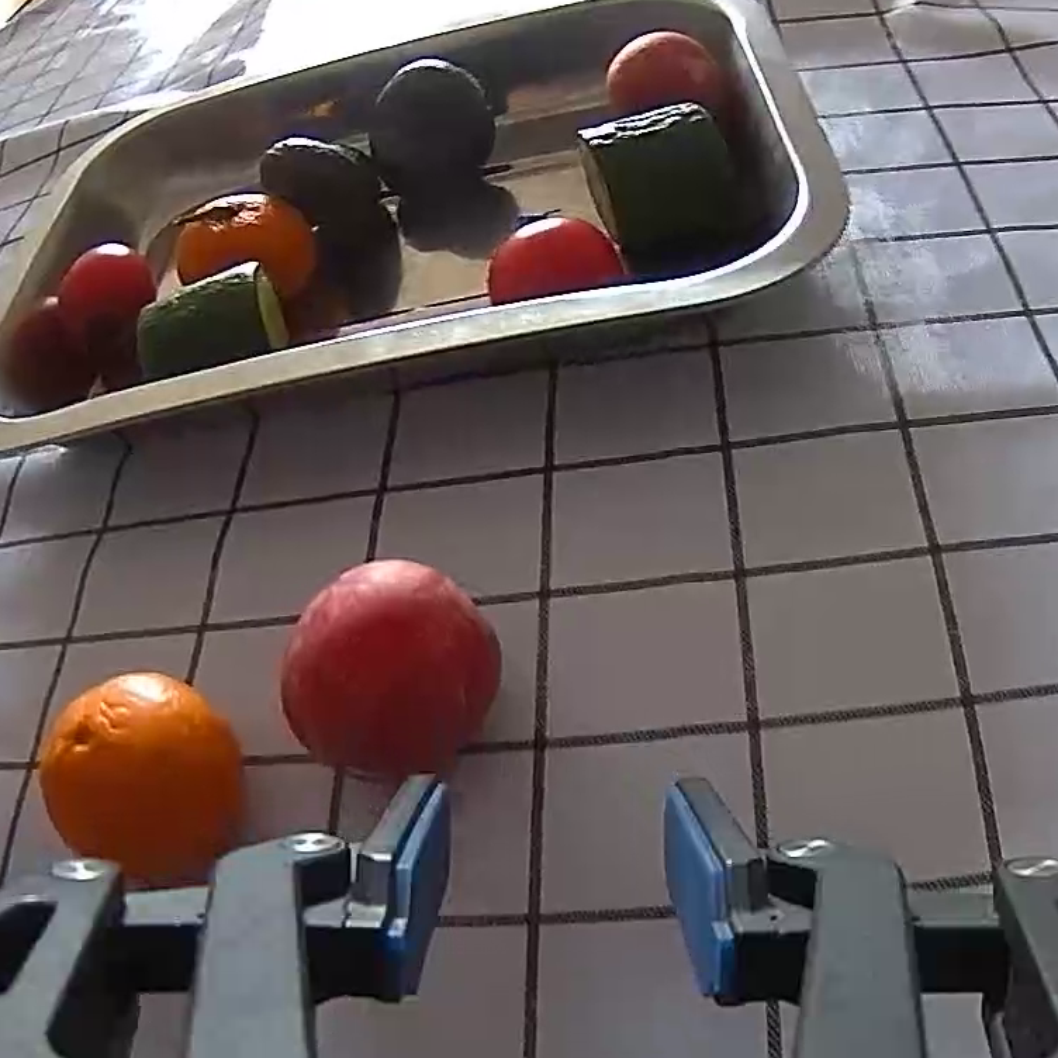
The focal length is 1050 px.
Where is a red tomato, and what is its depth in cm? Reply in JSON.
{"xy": [559, 253], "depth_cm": 24.5}
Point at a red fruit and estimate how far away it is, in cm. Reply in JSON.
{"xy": [394, 660], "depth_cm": 17.8}
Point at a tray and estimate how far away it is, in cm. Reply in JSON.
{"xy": [512, 56], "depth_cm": 33.3}
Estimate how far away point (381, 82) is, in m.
0.338
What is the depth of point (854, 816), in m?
0.176
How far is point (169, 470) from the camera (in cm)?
27.0
